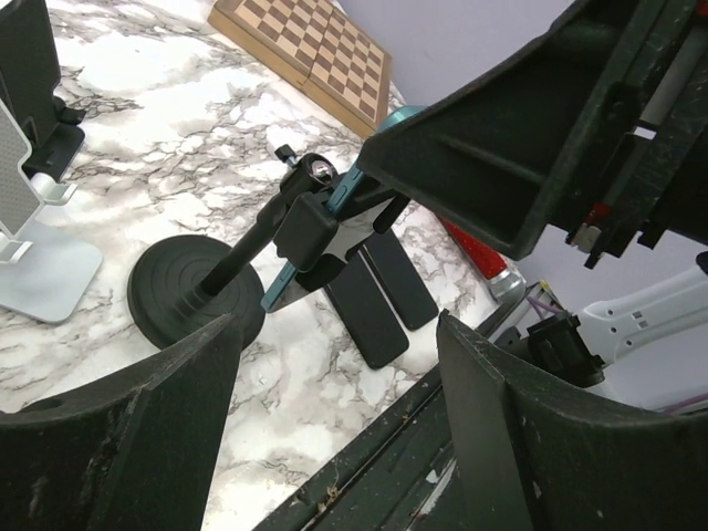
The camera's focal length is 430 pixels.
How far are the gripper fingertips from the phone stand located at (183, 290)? 226 mm.
